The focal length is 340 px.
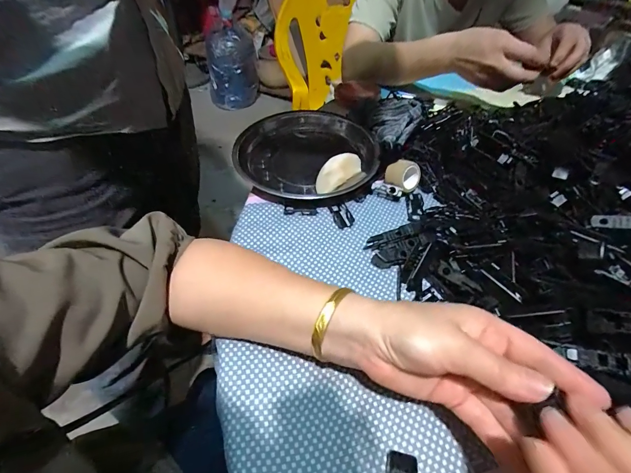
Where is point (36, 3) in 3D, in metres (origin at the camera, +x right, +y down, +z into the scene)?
(-0.251, -0.209, 0.307)

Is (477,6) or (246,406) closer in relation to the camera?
(246,406)

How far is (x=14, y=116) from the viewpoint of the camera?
34.5 cm

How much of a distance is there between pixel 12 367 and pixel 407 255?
1.003ft

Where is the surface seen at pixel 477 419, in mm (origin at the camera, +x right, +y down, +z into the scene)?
(99, 112, 209)

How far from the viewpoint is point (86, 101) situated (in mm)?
374

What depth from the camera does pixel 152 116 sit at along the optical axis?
43.5 centimetres

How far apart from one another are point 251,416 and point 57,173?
364mm

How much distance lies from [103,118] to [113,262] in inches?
8.94

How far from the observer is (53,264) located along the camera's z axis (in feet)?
0.74

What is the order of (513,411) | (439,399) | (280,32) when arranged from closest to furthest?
(513,411) < (439,399) < (280,32)

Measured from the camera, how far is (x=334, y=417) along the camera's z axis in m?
0.26

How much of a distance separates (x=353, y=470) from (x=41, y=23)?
46.8cm

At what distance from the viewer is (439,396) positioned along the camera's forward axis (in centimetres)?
22.2

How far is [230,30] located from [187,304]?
239.3 cm

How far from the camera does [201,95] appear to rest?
7.905 feet

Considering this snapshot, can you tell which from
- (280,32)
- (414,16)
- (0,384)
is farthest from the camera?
(280,32)

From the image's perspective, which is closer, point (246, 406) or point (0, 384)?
point (0, 384)

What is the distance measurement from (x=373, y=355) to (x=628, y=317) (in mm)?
191

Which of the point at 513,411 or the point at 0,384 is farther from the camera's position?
the point at 513,411

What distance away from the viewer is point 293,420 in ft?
0.83

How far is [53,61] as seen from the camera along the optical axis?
1.127 feet

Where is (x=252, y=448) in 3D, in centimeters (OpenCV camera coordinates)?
(-4.4, 14.9, 24.1)
